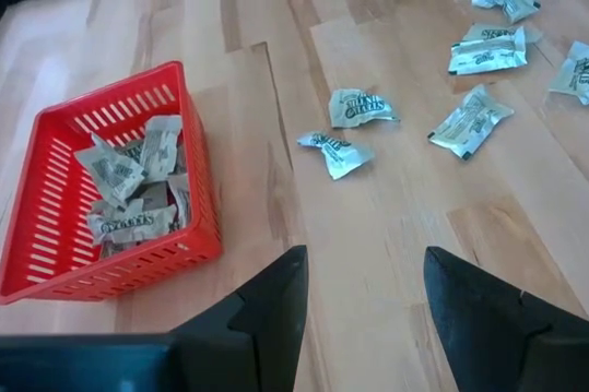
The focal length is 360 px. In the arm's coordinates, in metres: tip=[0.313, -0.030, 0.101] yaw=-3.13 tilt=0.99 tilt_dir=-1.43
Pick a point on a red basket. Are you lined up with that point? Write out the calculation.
Red basket: pixel (48, 186)
Going straight down, the gripper lands at: (389, 342)
Offset right in the image ≈ -0.213 m
Offset up in the image ≈ 0.095 m
Image right, in the arm's axes = (cos(yaw), sin(yaw)) = (cos(-3.13), sin(-3.13)) = (-1.000, -0.012)
Image up, in the arm's axes = (-sin(yaw), cos(yaw)) = (0.012, -1.000)
Move = offset right · image right + offset up · image up = -0.213 · (-1.000, -0.012) + 0.095 · (0.012, -1.000) = (0.214, -0.092) m
Target = tip + move = (0.313, -0.030) + (0.214, -0.092) = (0.527, -0.122) m
Distance to move = √(0.214² + (-0.092)²) = 0.233 m
Lined up (within 0.02 m)? 0.233 ≥ 0.02, so no
